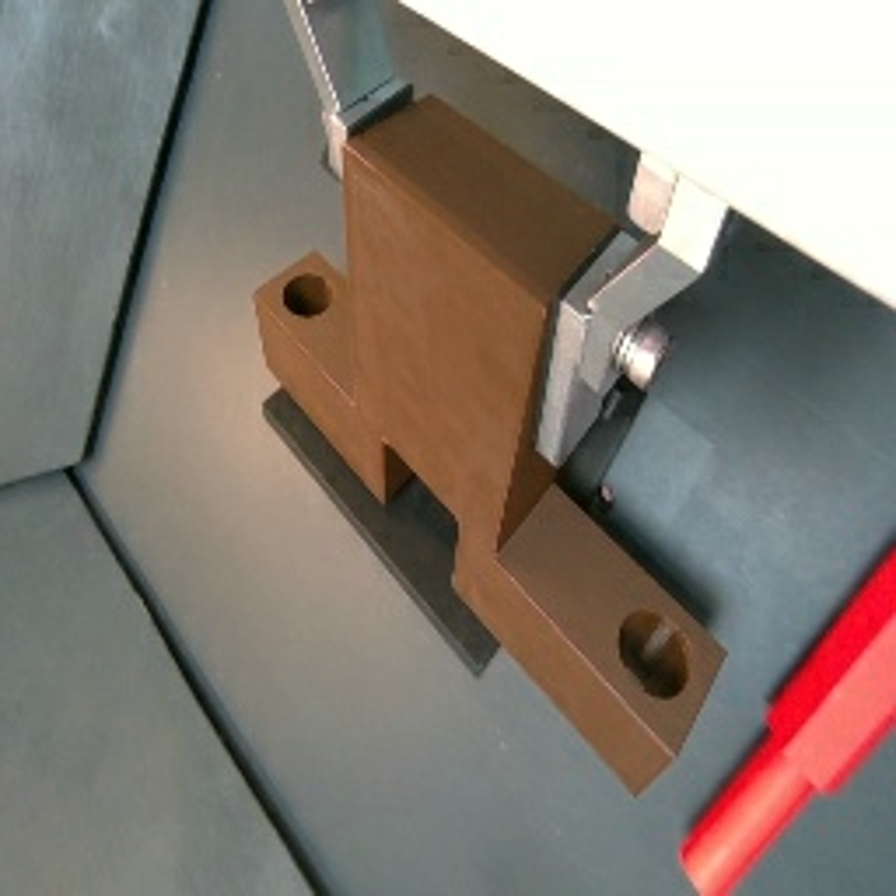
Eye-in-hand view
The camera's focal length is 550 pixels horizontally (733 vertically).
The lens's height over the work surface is 20 cm.
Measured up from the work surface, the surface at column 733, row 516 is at 0 cm.
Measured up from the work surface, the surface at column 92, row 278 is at 2 cm.
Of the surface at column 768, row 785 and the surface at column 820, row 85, the surface at column 768, row 785 is lower.
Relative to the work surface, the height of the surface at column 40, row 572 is 3 cm.
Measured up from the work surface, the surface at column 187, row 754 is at 2 cm.
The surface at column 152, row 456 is 0 cm above the work surface.
